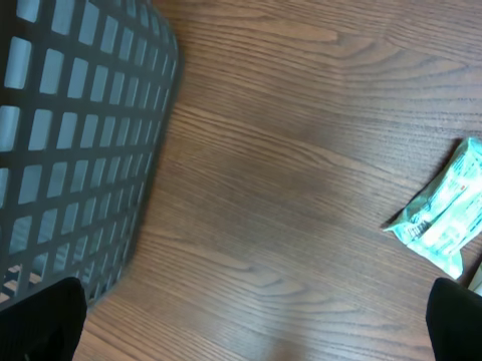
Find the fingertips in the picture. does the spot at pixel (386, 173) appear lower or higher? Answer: Higher.
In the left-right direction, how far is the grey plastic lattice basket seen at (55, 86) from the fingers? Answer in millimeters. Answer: Left 119mm.
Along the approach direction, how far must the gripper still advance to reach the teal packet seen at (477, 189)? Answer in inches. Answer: 7.9in.
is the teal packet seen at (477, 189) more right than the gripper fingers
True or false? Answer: True.
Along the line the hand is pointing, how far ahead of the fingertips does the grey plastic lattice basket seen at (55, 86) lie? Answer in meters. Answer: 0.133m.
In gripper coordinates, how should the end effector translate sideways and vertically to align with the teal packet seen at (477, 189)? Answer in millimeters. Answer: Right 214mm, down 68mm.
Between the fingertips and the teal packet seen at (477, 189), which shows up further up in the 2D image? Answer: The teal packet seen at (477, 189).
